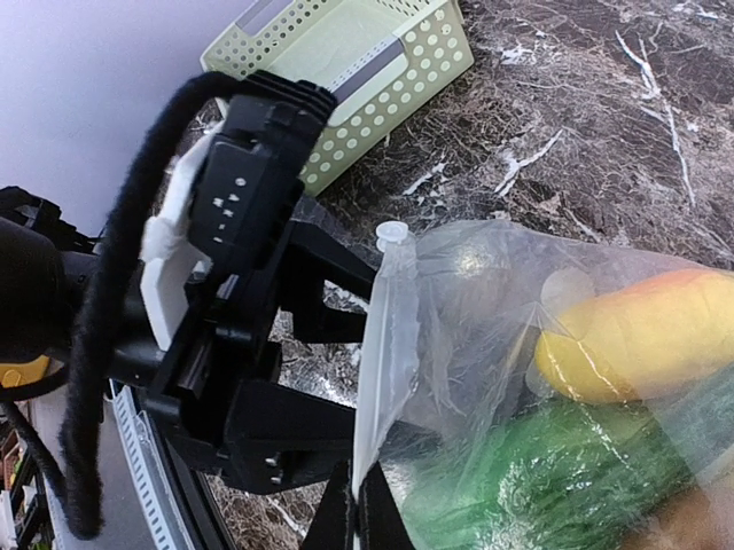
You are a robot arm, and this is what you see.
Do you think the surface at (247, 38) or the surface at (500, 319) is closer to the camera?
the surface at (500, 319)
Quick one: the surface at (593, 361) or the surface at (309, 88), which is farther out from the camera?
the surface at (593, 361)
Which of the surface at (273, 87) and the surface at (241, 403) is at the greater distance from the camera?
the surface at (241, 403)
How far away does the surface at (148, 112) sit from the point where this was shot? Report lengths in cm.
54.6cm
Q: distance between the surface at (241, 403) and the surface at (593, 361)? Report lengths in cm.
14.8cm
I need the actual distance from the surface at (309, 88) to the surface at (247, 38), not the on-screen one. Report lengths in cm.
45.2cm
